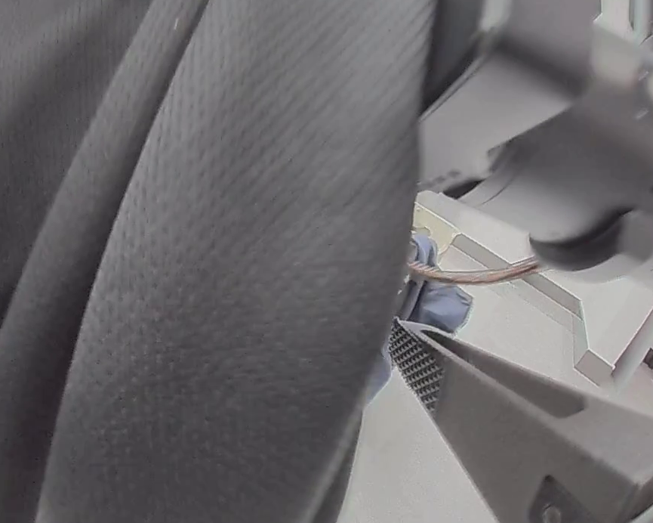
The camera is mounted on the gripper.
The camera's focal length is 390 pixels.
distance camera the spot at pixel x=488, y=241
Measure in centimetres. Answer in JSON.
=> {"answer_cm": 230.1}
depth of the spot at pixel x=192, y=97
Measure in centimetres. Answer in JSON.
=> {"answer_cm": 5.5}
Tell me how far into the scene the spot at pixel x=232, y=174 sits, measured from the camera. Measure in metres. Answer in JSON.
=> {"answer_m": 0.058}
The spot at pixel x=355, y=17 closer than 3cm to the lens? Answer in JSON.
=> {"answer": false}
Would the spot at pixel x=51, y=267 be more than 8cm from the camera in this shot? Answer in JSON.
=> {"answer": false}
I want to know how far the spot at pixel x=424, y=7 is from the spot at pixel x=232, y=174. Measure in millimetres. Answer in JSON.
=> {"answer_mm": 47}
